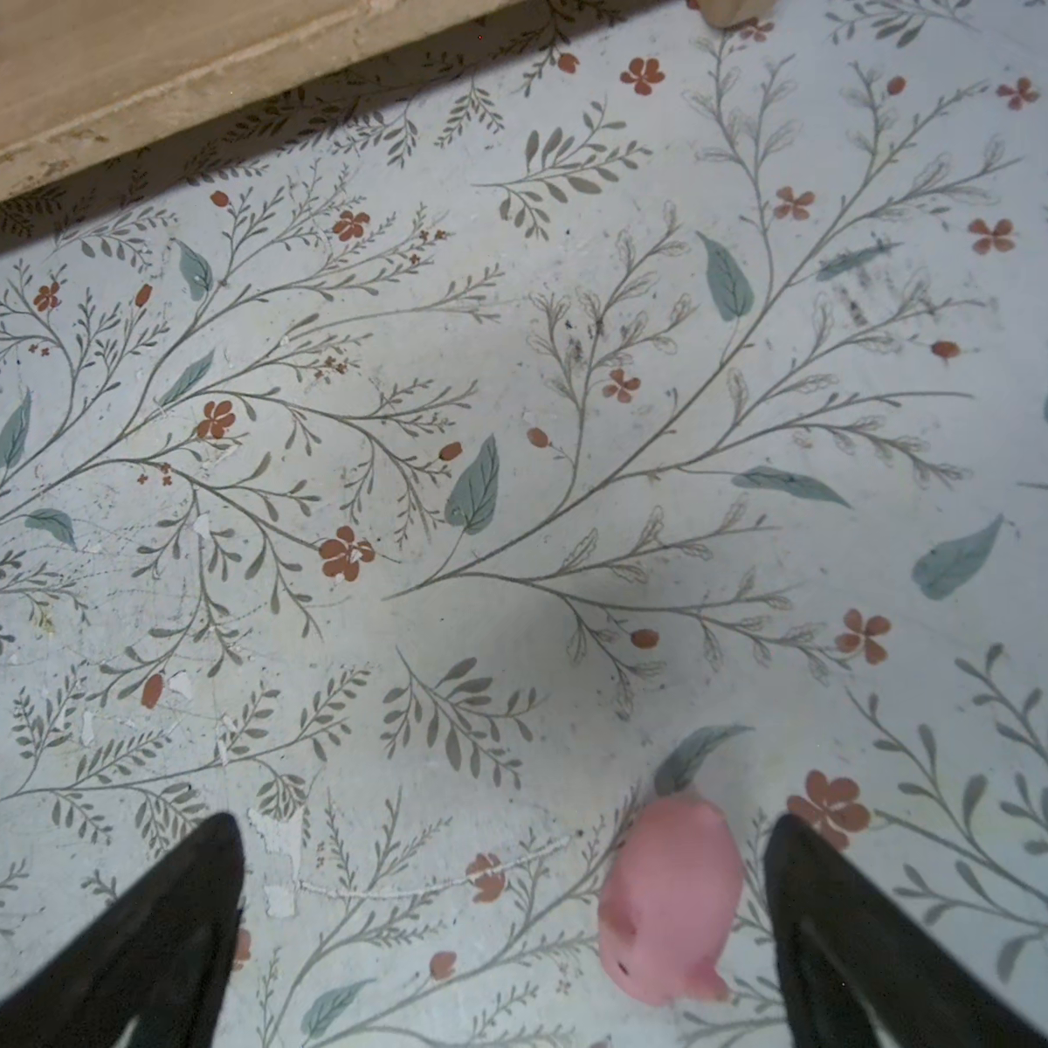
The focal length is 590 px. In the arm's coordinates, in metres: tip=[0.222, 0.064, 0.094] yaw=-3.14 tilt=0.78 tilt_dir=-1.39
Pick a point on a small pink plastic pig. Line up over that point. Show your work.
Small pink plastic pig: at (672, 889)
Where the gripper would land: (549, 777)
Error right in the picture ≈ 0.032 m
Error up in the picture ≈ -0.020 m
Picture right, in the arm's axes = (cos(yaw), sin(yaw)) = (cos(-3.14), sin(-3.14)) = (-1.000, -0.002)
Picture up, in the arm's axes = (-sin(yaw), cos(yaw)) = (0.002, -1.000)
Move = error right · picture right + error up · picture up = 0.032 · (-1.000, -0.002) + (-0.020) · (0.002, -1.000) = (-0.032, 0.020) m
New position = tip + move = (0.222, 0.064) + (-0.032, 0.020) = (0.190, 0.084) m
Length of the move = √((-0.032)² + 0.020²) = 0.038 m
Already lined up (within 0.02 m)? 0.038 ≥ 0.02, so no
